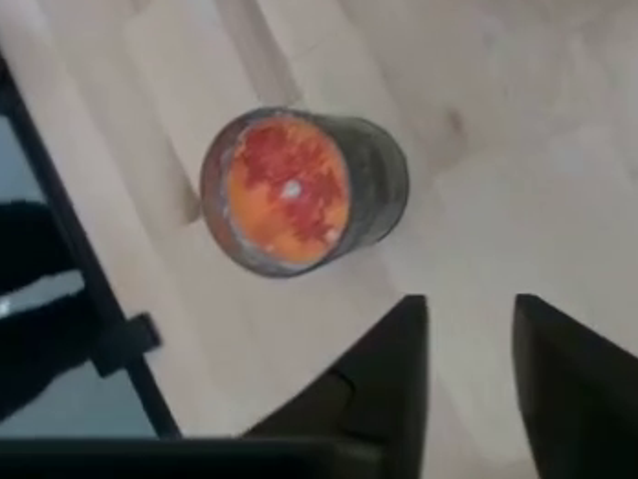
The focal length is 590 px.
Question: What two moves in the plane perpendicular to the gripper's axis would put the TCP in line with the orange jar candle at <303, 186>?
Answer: It's 0.058 metres to the left and 0.024 metres down in the gripper's frame.

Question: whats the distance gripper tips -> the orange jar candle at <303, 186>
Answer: 0.170 metres in a straight line.

